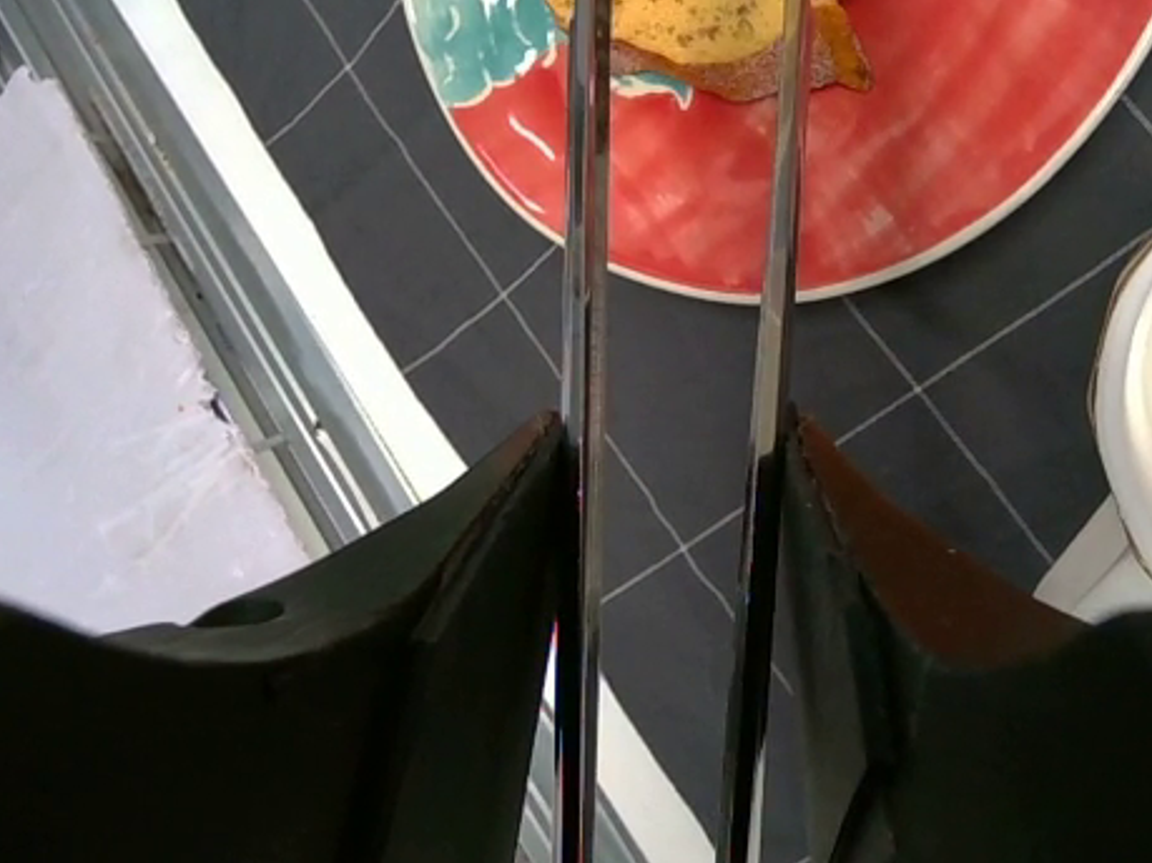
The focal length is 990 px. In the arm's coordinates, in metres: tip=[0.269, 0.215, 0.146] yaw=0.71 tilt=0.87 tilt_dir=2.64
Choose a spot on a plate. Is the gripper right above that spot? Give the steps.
Plate: at (1012, 11)
Going straight down, the gripper lands at: (874, 350)
Error right in the picture ≈ 0.035 m
Error up in the picture ≈ 0.084 m
Picture right, in the arm's axes = (cos(yaw), sin(yaw)) = (cos(0.71), sin(0.71)) = (0.758, 0.652)
Picture up, in the arm's axes = (-sin(yaw), cos(yaw)) = (-0.652, 0.758)
Move = error right × picture right + error up × picture up = 0.035 × (0.758, 0.652) + 0.084 × (-0.652, 0.758) = (-0.028, 0.086) m
New position = tip + move = (0.269, 0.215) + (-0.028, 0.086) = (0.241, 0.301) m
Distance to move = √((-0.028)² + 0.086²) = 0.090 m
Lined up (within 0.02 m)? 0.090 ≥ 0.02, so no
